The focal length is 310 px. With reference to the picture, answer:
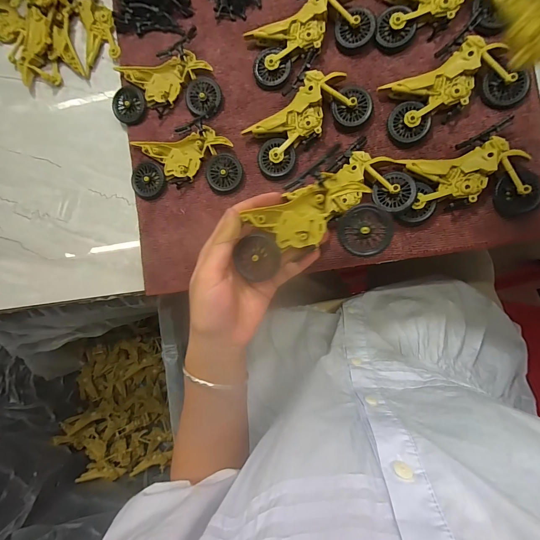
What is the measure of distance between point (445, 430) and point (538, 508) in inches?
2.50

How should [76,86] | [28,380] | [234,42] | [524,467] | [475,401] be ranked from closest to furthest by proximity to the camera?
[524,467] < [475,401] < [234,42] < [76,86] < [28,380]

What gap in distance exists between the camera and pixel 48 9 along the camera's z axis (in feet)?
1.09

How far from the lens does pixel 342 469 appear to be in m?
0.20

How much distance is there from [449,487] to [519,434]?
0.230 feet

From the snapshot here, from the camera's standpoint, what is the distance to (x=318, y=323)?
412 mm

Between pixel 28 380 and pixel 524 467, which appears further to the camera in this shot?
pixel 28 380

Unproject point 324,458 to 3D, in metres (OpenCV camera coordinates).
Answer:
(0.037, 0.128, 0.208)

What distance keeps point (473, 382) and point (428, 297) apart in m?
0.11

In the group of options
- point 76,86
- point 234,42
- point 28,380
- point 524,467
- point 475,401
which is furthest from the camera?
point 28,380

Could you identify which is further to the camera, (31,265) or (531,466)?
(31,265)

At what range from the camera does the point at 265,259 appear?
24.2 cm

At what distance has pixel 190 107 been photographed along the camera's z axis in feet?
1.02

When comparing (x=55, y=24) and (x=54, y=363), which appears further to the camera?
(x=54, y=363)

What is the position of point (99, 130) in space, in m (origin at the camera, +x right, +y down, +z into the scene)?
(-0.189, -0.154, 0.338)

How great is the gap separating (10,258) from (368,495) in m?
0.43

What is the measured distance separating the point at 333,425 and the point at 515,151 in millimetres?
274

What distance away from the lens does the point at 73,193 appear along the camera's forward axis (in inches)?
13.70

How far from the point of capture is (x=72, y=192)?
0.35m

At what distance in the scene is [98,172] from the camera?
0.34 metres

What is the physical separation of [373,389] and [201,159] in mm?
289

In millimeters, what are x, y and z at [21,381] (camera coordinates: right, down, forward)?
(-498, 224, 614)

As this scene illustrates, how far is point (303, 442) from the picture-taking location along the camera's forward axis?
0.22m
